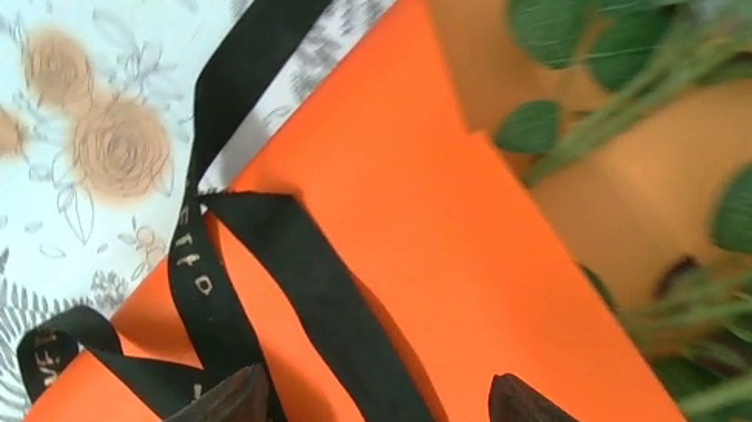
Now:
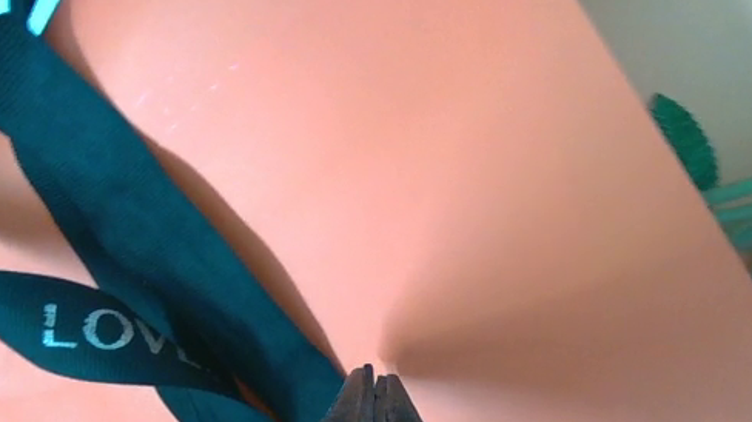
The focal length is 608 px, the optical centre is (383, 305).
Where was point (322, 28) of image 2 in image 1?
[384, 222]
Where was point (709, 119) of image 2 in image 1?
[607, 276]
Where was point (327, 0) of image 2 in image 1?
[387, 208]
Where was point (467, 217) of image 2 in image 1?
[466, 329]
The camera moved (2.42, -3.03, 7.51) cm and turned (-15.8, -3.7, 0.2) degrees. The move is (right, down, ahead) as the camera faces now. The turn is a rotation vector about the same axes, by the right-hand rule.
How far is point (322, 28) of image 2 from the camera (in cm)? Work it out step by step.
In image 1: (384, 222)
Lens distortion: small
Without the rotation = (384, 222) rotated by (15.8, 3.7, -0.2) degrees = (425, 39)
Shift in x = 425 − 322 = 103 px
Pixels from centre = 425 − 383 = 42 px
Depth = (focal length × move right − pixels from centre × move ahead) ÷ shift = (608 × 2.42 − 42 × 7.51) ÷ 103 = (1471.36 − 315.42) ÷ 103 = 1155.94 ÷ 103 = 11.2 cm
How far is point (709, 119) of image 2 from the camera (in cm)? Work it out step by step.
In image 1: (607, 276)
Lens distortion: small
Without the rotation = (607, 276) rotated by (15.8, 3.7, -0.2) degrees = (666, 97)
Shift in x = 666 − 709 = -43 px
Pixels from centre = 666 − 383 = 283 px
Depth = (focal length × move right − pixels from centre × move ahead) ÷ shift = (608 × 2.42 − 283 × 7.51) ÷ (-43) = (1471.36 − 2125.33) ÷ (-43) = -653.97 ÷ (-43) = 15.2 cm
